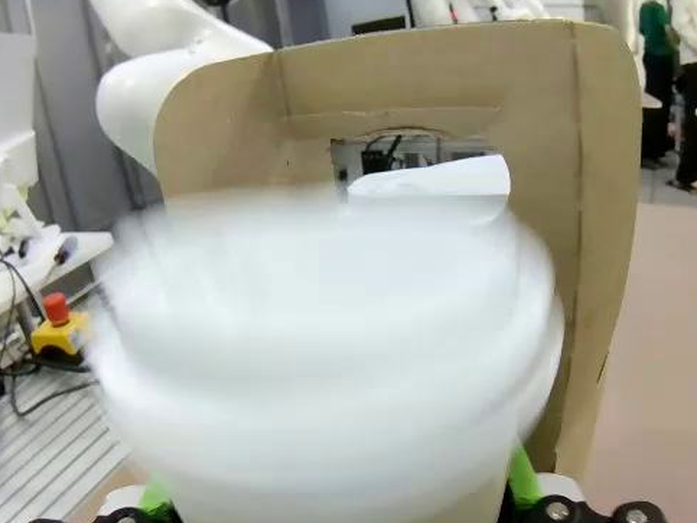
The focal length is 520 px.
[request] Which sits closer to the camera, the spot at (517, 143) or the spot at (689, 72), in this frame? Reply in plain English.
[reply] The closer one is the spot at (517, 143).
[request] Quick one: depth of the spot at (615, 240)? Reply in plain English.
[reply] I'd estimate 0.13 m.
[request] what is distance of the spot at (668, 185) to the camera
Reply in plain English.
[reply] Close to 3.44 m.
[request] How far does the camera sit from the spot at (300, 19)? Reply in plain English.
[reply] Roughly 5.61 m from the viewpoint.
[request] Not the pixel distance, the real one: how far is the spot at (300, 19) from the spot at (689, 72)? Reply in plain English.
[reply] Around 4.16 m, point to point.
[request] distance camera the spot at (91, 172)
Reply in plain English.
[reply] The camera is 3.30 m from the spot at (91, 172).
[request] How distant is the spot at (91, 172) from the spot at (668, 185)? Reply in plain English.
[reply] Somewhere around 4.18 m.
[request] How much is the distance from the spot at (615, 240) to the spot at (13, 194)? Reply in plain English.
[reply] Around 1.09 m, point to point.
